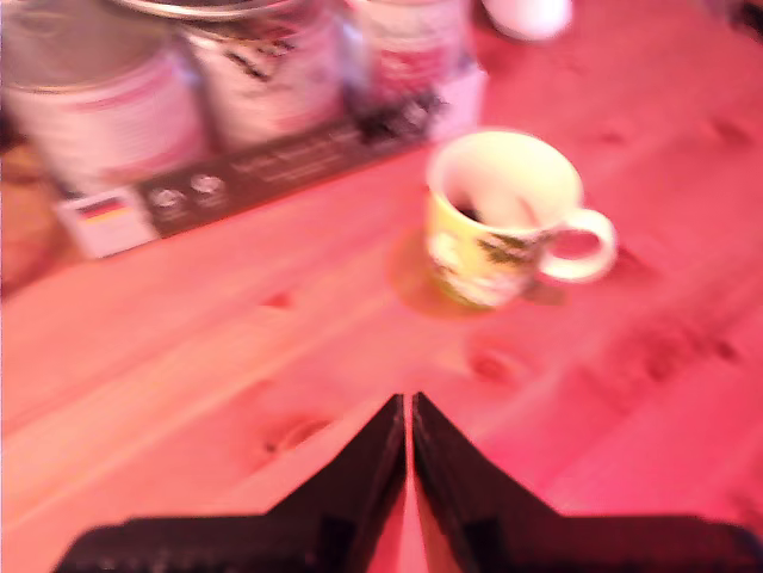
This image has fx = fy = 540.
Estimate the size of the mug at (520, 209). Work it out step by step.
Actual span ≈ 9.3 cm
Endpoints: (425, 235), (582, 193)
Apparent span = √((582 − 425)² + (235 − 193)²) = 163 px
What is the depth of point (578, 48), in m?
0.529
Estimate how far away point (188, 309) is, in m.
0.339
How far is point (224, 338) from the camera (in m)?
0.328
